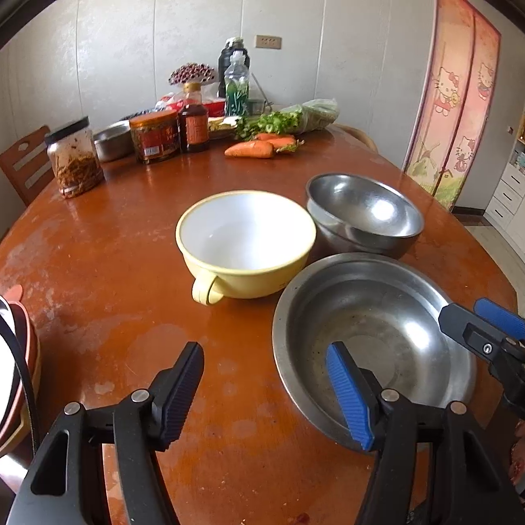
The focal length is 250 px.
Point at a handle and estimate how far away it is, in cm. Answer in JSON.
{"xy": [201, 287], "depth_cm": 16.3}
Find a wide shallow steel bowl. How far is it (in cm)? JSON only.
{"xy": [375, 335], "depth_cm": 18.3}
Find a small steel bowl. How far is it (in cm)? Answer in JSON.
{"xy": [112, 141], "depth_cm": 40.1}
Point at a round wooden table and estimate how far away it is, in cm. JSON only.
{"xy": [108, 250], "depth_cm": 23.9}
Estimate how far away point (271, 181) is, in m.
0.353
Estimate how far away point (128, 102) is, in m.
0.801
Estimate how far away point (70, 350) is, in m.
0.157
